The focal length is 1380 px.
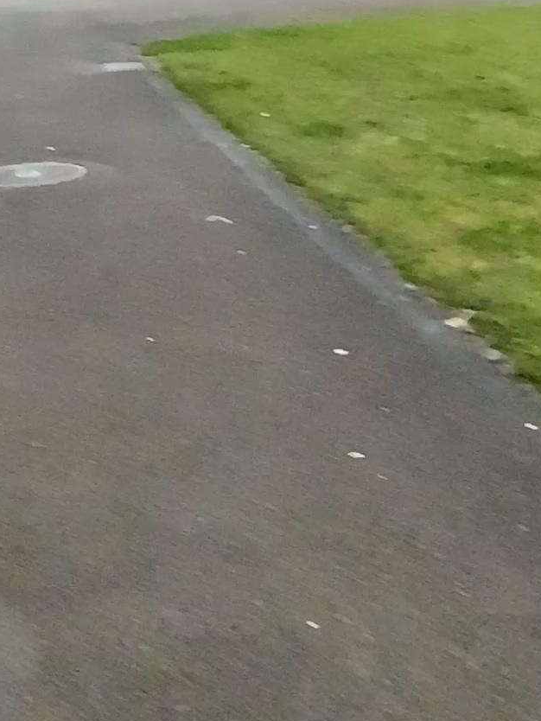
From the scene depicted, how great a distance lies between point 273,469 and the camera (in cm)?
364

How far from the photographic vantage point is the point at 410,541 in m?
3.26

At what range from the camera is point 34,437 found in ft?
12.7

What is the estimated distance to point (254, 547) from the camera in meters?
3.23

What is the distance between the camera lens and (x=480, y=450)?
373cm

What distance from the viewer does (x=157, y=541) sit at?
10.7 ft
